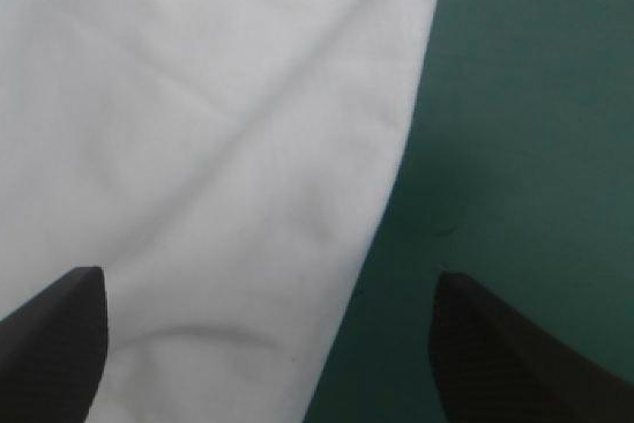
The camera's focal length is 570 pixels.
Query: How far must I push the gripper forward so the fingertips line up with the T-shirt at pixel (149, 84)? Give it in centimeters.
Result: Around 5.7 cm forward.
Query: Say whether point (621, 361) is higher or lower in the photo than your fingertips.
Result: Point (621, 361) is lower in the photo.
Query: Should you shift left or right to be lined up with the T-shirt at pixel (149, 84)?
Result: Easy: left.
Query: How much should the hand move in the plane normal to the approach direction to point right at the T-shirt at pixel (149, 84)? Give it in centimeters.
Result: You'd move 3.4 cm left and 3.6 cm up.
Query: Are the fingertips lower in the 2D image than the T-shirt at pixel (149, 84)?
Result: Yes.
